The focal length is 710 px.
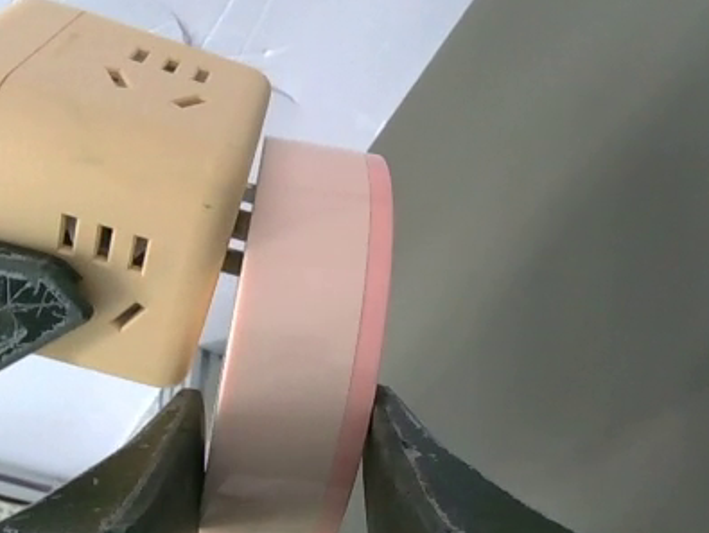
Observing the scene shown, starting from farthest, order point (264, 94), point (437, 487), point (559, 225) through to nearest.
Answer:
point (559, 225)
point (264, 94)
point (437, 487)

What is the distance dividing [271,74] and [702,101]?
0.326 m

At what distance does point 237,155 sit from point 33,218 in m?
0.036

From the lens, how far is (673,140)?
0.232m

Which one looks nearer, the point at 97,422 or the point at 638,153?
the point at 638,153

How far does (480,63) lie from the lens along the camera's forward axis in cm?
36.8

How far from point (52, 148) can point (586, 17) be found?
25.3cm

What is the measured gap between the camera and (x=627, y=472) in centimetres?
19.7

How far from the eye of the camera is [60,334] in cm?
12.1

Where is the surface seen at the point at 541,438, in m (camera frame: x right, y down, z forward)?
(0.060, 0.056, 0.230)

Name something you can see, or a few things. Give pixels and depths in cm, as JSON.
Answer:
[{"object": "round pink disc", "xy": [297, 354], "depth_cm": 12.2}, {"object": "cube", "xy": [81, 210], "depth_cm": 11.5}]

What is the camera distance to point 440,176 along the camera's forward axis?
1.175 ft

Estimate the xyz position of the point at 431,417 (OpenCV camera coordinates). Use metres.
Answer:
(0.031, 0.061, 0.286)

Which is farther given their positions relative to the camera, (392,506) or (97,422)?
(97,422)

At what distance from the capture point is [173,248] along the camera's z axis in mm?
119

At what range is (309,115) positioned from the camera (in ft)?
1.700

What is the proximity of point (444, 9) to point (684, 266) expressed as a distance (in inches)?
12.44

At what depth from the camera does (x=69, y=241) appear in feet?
0.395
